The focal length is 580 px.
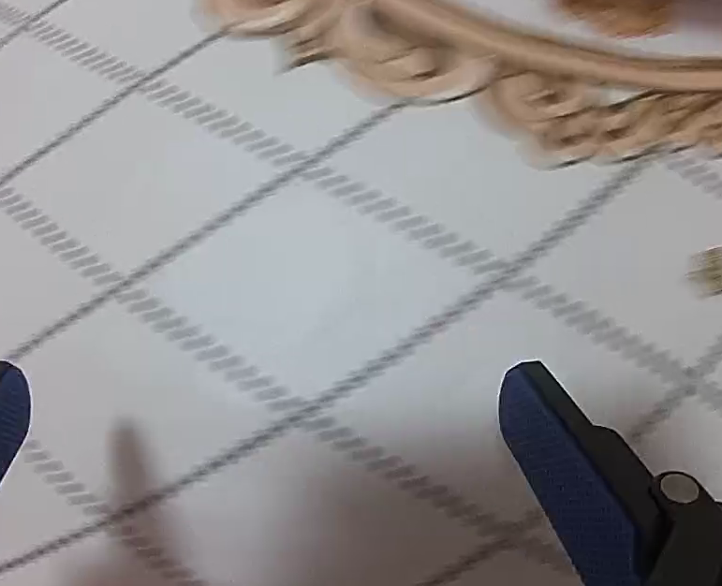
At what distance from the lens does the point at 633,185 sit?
151 millimetres

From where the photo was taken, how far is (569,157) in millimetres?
154

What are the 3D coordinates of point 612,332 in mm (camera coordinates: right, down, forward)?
(68, 13, 144)

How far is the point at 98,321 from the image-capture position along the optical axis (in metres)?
0.151

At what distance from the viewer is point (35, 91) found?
0.546ft

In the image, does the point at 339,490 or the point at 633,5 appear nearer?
the point at 339,490

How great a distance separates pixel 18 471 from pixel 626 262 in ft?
0.597

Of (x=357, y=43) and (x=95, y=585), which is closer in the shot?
(x=95, y=585)

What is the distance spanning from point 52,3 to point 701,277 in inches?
9.51

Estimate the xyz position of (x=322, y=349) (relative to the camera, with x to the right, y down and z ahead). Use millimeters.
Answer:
(-10, 15, 147)

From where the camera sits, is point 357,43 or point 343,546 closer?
point 343,546

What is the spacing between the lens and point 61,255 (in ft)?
0.507

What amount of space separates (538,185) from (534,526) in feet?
0.296

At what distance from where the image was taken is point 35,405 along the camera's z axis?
14.6 cm

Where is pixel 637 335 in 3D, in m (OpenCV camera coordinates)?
(0.075, 0.014, 0.143)

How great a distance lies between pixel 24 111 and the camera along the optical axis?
0.165 meters

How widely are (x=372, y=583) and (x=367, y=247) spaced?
0.088 meters

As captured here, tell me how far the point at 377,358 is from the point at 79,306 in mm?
86

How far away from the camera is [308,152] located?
6.19 inches

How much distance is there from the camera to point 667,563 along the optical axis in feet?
0.207
